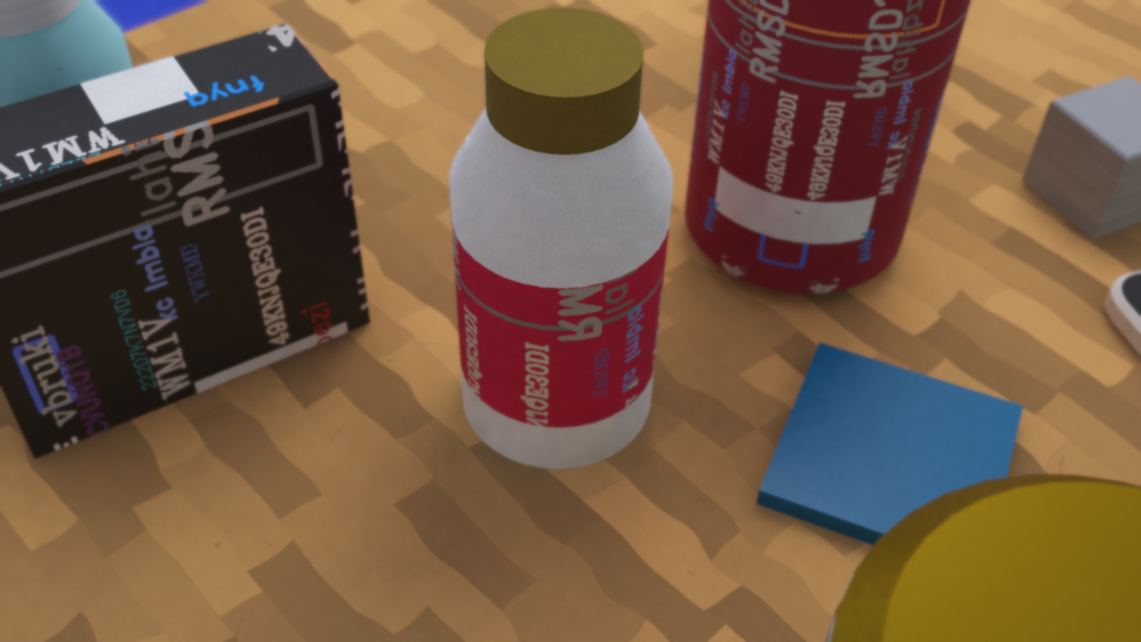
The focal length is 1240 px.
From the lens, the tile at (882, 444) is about 29 centimetres away.
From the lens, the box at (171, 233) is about 27 centimetres away.
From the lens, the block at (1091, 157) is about 34 centimetres away.
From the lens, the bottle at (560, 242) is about 24 centimetres away.
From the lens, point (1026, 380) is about 31 centimetres away.
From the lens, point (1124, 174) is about 33 centimetres away.
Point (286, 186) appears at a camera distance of 27 centimetres.
